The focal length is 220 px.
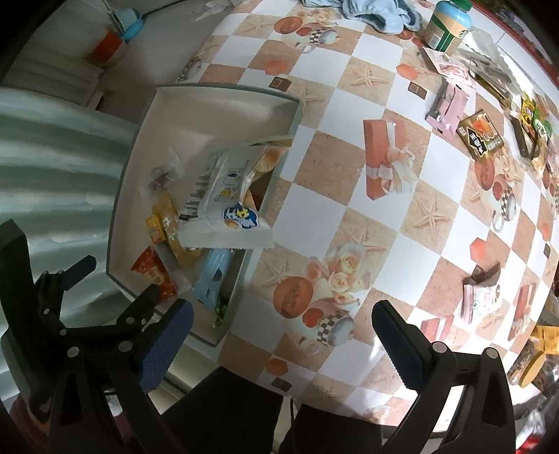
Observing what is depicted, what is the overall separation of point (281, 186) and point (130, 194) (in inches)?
9.05

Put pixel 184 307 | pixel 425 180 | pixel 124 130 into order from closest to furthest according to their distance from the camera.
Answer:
pixel 184 307
pixel 425 180
pixel 124 130

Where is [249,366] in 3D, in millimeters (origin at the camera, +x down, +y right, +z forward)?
(181, -45, 263)

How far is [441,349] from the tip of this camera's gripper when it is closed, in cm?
9.4

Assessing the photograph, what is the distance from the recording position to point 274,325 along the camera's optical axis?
252mm

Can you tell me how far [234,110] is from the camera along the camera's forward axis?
0.23 meters

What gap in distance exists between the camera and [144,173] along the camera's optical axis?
265 millimetres

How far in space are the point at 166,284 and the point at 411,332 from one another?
27.9 cm

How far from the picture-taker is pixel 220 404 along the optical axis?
252 millimetres

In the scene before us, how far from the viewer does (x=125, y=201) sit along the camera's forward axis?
25.8 cm

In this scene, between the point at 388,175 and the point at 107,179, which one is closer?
the point at 388,175

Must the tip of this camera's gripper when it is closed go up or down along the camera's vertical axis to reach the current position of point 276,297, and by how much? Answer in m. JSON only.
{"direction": "down", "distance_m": 0.033}

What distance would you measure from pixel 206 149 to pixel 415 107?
27.3 cm

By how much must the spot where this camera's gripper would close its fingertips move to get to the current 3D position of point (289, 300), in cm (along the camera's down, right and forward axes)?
(3.6, 0.9, 11.7)

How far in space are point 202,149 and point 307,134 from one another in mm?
131

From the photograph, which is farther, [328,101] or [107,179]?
[107,179]

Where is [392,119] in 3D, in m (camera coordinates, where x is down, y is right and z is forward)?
(-0.142, 0.134, 0.204)

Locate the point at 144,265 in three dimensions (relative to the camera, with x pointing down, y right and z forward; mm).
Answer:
(37, -184, 248)

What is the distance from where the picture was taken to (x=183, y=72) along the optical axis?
24.5cm

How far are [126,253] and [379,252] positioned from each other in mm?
366

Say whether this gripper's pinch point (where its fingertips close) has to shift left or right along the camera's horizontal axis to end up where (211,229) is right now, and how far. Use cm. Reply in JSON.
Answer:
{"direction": "left", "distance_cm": 6.0}

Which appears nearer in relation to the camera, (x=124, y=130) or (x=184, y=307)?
(x=184, y=307)

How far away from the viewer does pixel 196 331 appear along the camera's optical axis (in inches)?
9.64

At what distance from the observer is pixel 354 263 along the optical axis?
0.749 ft

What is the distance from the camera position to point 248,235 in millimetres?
168

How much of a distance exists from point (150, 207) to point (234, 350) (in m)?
0.23

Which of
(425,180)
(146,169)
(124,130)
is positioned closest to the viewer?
(425,180)
